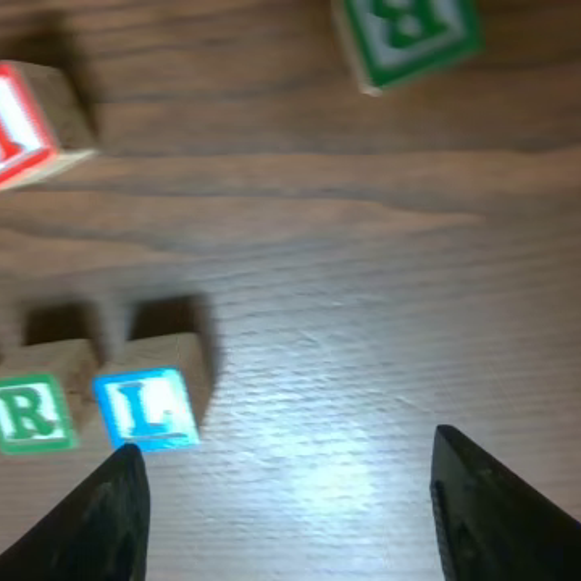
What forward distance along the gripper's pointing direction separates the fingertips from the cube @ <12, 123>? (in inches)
About 3.4in, forward only.
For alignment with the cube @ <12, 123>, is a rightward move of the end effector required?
No.
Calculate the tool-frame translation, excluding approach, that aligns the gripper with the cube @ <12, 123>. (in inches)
It's 3.0in left and 2.0in up in the gripper's frame.
